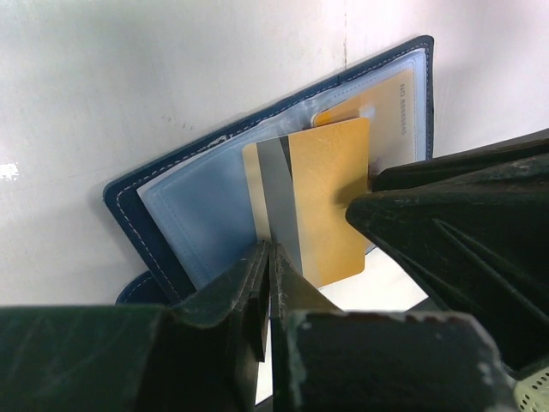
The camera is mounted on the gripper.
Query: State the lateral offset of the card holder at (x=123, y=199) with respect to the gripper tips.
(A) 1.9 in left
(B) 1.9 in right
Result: (A) 1.9 in left
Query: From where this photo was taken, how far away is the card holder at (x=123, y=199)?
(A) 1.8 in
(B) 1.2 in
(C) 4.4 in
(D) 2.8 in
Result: (C) 4.4 in
